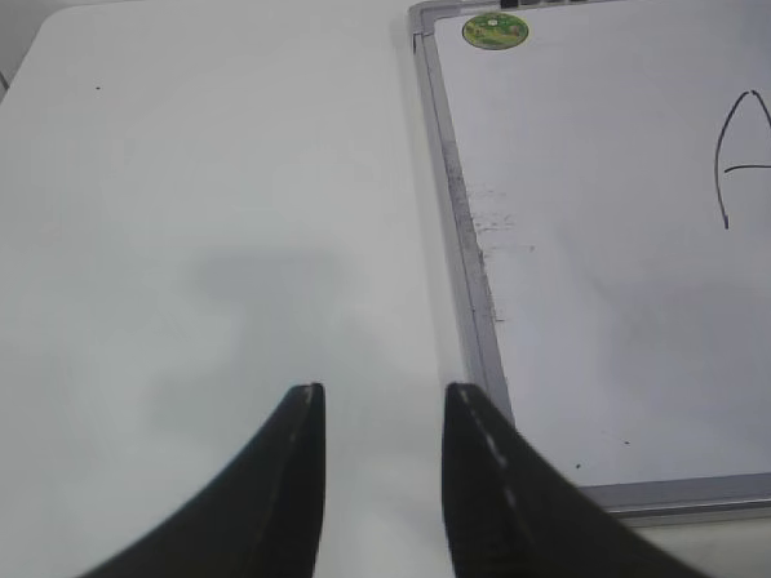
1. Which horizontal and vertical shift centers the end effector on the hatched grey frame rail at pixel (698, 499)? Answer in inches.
5.7 to the right; 5.2 down
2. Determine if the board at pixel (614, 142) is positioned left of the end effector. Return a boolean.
False
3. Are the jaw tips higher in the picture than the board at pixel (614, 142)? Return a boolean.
False
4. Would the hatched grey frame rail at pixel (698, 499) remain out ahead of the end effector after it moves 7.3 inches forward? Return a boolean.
False
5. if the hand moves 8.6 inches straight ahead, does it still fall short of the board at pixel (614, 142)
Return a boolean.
True
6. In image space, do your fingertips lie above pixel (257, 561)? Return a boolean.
True
